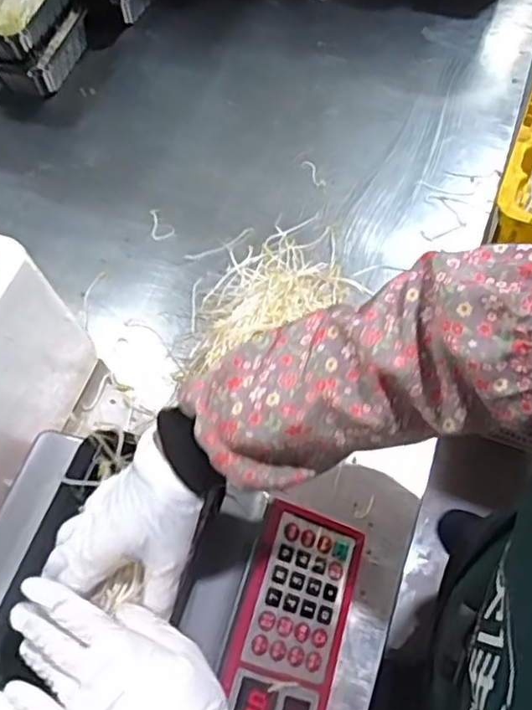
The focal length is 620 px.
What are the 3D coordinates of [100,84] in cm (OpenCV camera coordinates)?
(-25.7, -42.3, 95.5)

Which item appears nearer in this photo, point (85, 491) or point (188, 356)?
point (85, 491)

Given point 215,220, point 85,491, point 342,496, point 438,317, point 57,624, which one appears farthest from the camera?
point 215,220

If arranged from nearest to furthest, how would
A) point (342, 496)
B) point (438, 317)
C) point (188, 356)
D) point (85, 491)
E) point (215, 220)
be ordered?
point (438, 317) → point (85, 491) → point (342, 496) → point (188, 356) → point (215, 220)

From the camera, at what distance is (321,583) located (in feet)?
1.856

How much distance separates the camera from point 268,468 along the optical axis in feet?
1.409

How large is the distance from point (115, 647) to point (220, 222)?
522mm

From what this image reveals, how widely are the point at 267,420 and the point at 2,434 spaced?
0.308m

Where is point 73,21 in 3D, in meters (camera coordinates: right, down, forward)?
(-0.292, -0.507, 0.924)

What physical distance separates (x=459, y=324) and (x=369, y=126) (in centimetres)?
60.8

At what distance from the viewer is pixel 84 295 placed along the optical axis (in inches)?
30.86

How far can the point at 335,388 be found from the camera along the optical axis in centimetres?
40.1

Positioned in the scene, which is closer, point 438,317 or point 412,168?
point 438,317

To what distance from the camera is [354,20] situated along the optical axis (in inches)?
38.52

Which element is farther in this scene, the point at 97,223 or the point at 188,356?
the point at 97,223

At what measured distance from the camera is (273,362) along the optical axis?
1.383ft

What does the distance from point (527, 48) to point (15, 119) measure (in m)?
0.803

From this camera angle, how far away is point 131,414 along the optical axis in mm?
708

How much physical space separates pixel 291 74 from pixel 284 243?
32.5 centimetres

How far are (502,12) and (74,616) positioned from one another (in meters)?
1.031

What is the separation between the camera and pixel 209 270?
0.776 metres

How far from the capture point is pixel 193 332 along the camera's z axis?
29.33 inches

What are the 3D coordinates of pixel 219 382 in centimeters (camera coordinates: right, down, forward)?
(-3.1, 1.7, 42.8)
